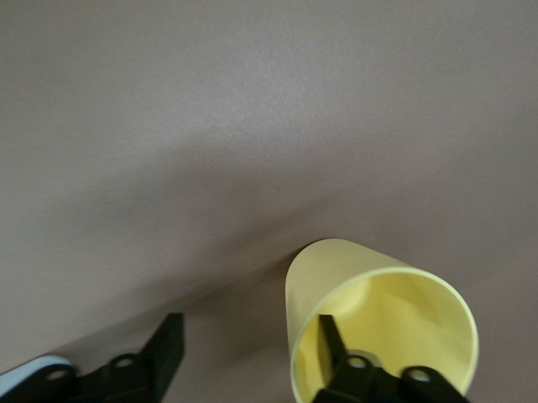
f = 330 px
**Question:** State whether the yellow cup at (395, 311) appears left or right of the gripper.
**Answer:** right

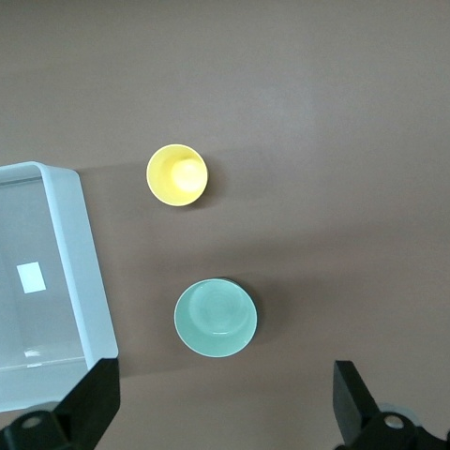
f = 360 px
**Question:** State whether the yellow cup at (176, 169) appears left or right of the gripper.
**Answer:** left

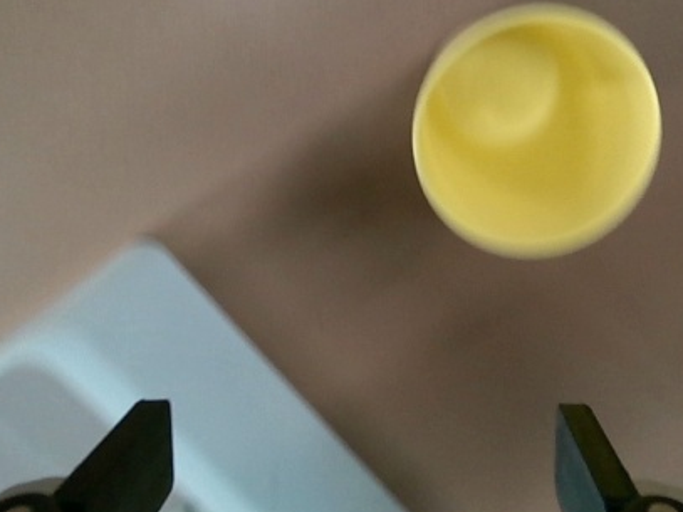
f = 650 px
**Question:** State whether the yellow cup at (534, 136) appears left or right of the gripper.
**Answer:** right

